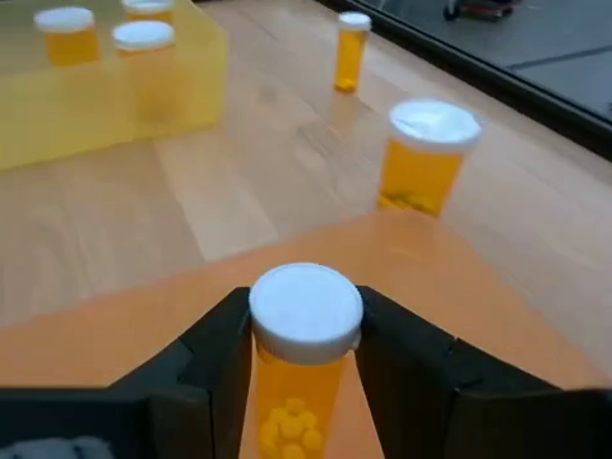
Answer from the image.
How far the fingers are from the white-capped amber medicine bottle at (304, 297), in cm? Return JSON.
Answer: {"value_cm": 1.5}
